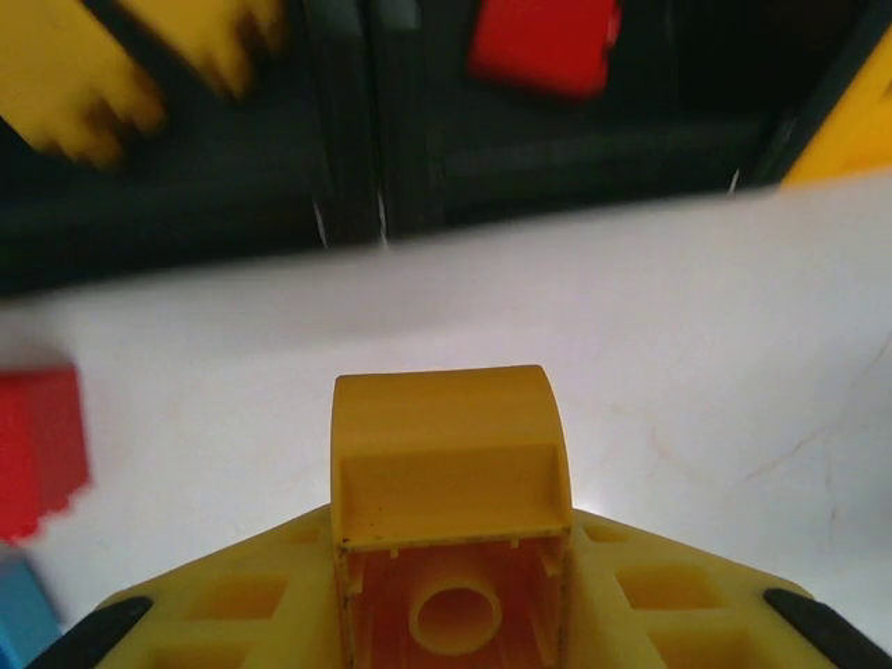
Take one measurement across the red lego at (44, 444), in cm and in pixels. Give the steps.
True size ≈ 4.0 cm
Endpoints: (44, 370), (44, 514)
Size in pixels = 514 - 370 = 144 px
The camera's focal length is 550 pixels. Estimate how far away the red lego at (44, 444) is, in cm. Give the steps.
Depth = focal length × true size / size in pixels = 550 × 4.0 / 144 = 15.3 cm
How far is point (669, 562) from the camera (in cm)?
7.1
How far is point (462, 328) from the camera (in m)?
0.186
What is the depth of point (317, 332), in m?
0.178
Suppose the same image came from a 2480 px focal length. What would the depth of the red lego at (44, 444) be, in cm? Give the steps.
Depth = focal length × true size / size in pixels = 2480 × 4.0 / 144 = 68.9 cm
